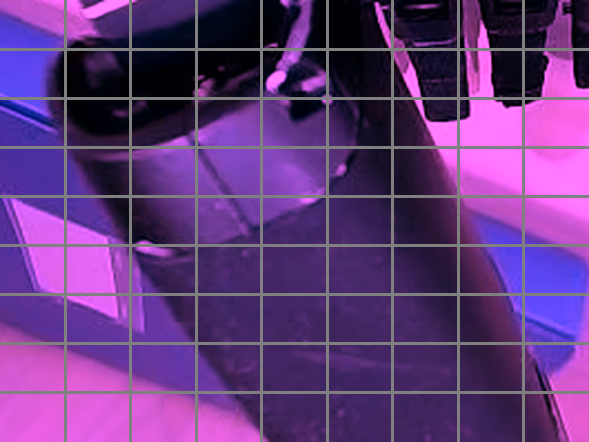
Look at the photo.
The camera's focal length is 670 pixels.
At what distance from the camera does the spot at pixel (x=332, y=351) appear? About 7.9 cm from the camera.
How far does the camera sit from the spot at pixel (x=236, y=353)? 7.8 cm, roughly.
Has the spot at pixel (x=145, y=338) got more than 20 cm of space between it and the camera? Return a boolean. true
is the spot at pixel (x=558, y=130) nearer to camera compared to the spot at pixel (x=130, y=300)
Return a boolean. true
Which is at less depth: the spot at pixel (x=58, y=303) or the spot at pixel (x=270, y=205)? That's the spot at pixel (x=270, y=205).
